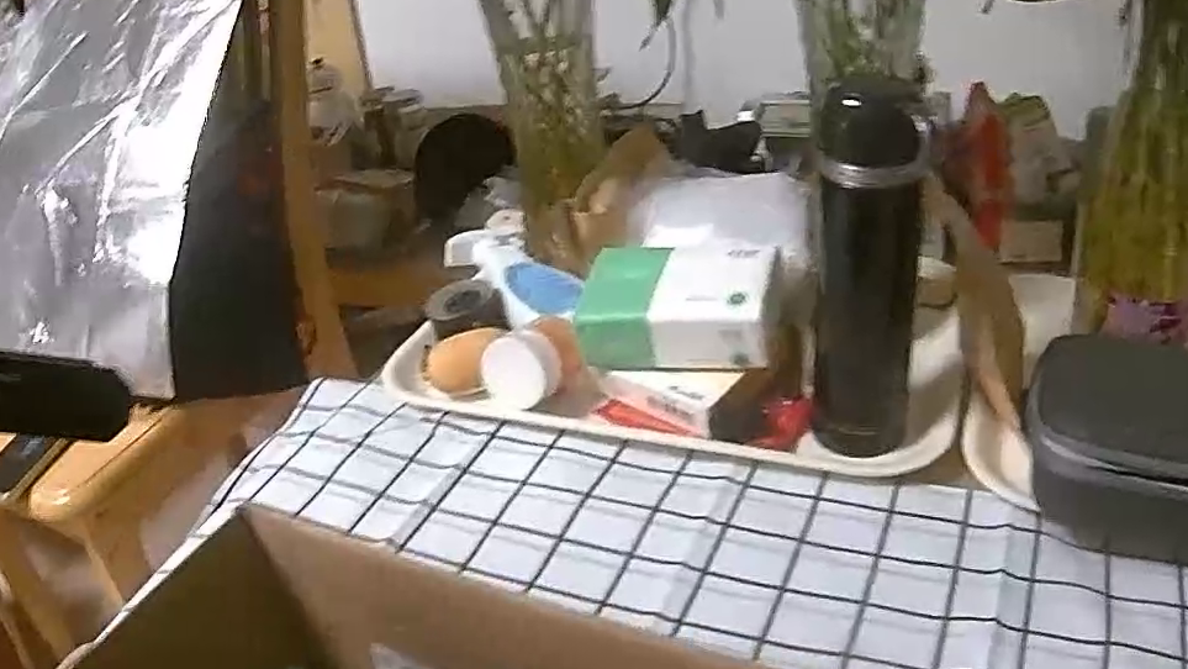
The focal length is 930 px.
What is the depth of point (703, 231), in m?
0.686
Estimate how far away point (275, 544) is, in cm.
35.7
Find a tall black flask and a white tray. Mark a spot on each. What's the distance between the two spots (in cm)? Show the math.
Tall black flask: pixel (871, 145), depth ≈ 47.4 cm
White tray: pixel (397, 368), depth ≈ 72.1 cm
Gap in the image plane ≈ 33.2 cm
Depth gap = 72.1 - 47.4 = 24.7 cm
Distance = sqrt(gap in the image plane^2 + depth gap^2) = sqrt(33.2^2 + 24.7^2) = 41.4 cm
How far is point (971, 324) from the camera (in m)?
0.580
